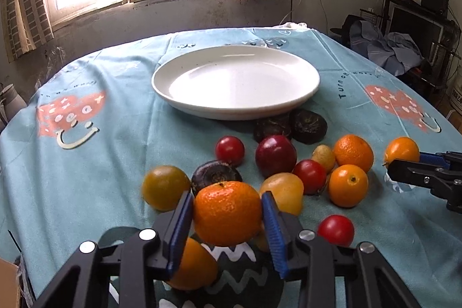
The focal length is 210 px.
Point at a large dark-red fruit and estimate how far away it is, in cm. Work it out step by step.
Pixel: (276, 156)
Endpoints: (255, 159), (295, 150)
Size in the image = sqrt((295 - 255)^2 + (159 - 150)^2) = 41 px
True size: about 3.7 cm
Distance = focal length * true size / size in the image = 210 * 3.7 / 41 = 19.0 cm
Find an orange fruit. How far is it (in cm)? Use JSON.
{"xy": [227, 209], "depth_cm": 10.2}
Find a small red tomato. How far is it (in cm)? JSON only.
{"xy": [311, 173], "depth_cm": 16.6}
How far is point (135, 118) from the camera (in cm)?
25.6
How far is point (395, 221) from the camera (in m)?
0.136
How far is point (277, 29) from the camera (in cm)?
60.8
